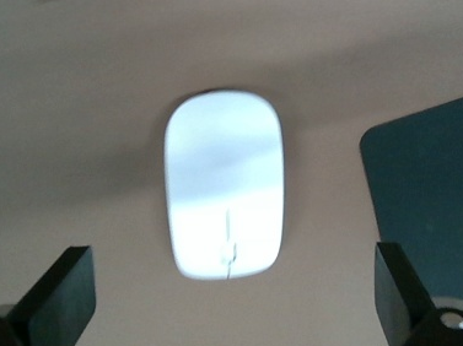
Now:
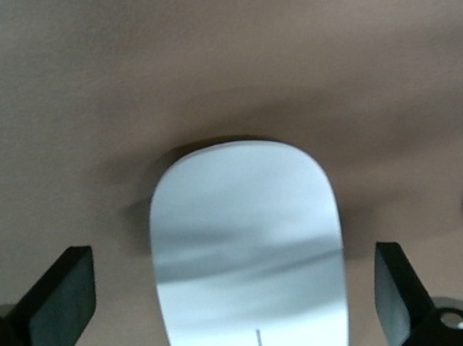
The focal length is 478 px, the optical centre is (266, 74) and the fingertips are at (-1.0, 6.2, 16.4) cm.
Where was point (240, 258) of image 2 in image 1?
[222, 160]
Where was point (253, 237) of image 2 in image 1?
[229, 149]
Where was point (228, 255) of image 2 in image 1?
[213, 158]
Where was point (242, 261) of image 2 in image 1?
[223, 163]
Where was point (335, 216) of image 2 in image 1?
[280, 143]
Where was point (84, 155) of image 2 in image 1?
[125, 95]
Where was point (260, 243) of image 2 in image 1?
[233, 152]
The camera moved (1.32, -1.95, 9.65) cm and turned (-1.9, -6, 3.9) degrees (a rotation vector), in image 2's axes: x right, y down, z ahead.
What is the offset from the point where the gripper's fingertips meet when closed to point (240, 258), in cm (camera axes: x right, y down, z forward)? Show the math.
Match in image 1: (222, 160)
Lens distortion: small
Without the rotation = (222, 160) rotated by (1.9, 6, -3.9) degrees = (278, 145)
Disparity in y = 145 - 258 = -113 px
Pixels from centre = 145 - 74 = 71 px
Depth = (focal length · move down - pixels from centre · move ahead) / disparity = (478 · (-1.95) - 71 · 9.65) / (-113) = (-932.1 - 685.15) / (-113) = -1617.25 / (-113) = 14.3 cm
Right of the camera = (x - centre x) · depth / focal length = (240 - 266) · 14.3 / 478 = -0.8 cm
Down from the camera = (y - centre y) · depth / focal length = (258 - 74) · 14.3 / 478 = 5.5 cm
Offset = (right, down, depth) - fingertips = (-0.8, 5.5, 14.3) - (-1.0, 6.2, 16.4) = (0.2, -0.7, -2.1) cm
Would closing now pinch that exact spot? yes
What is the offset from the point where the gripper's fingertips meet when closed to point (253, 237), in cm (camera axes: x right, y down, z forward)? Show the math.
Match in image 1: (229, 149)
Lens distortion: small
Without the rotation = (229, 149) rotated by (1.9, 6, -3.9) degrees = (284, 133)
Disparity in y = 133 - 237 = -104 px
Pixels from centre = 133 - 74 = 59 px
Depth = (focal length · move down - pixels from centre · move ahead) / disparity = (478 · (-1.95) - 59 · 9.65) / (-104) = (-932.1 - 569.35) / (-104) = -1501.45 / (-104) = 14.4 cm
Right of the camera = (x - centre x) · depth / focal length = (253 - 266) · 14.4 / 478 = -0.4 cm
Down from the camera = (y - centre y) · depth / focal length = (237 - 74) · 14.4 / 478 = 4.9 cm
Offset = (right, down, depth) - fingertips = (-0.4, 4.9, 14.4) - (-1.0, 6.2, 16.4) = (0.6, -1.3, -2.0) cm
Would closing now pinch that exact spot? maybe
